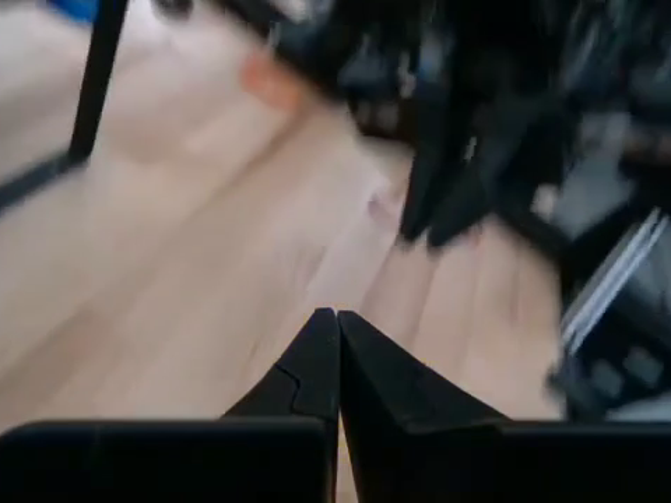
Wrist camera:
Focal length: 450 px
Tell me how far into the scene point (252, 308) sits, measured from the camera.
28.2 cm.
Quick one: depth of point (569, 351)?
44.9 cm.
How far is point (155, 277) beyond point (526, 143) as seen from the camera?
4.1 cm.
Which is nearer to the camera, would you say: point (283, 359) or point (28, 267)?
Point (283, 359).
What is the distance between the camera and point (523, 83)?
22.1 cm.
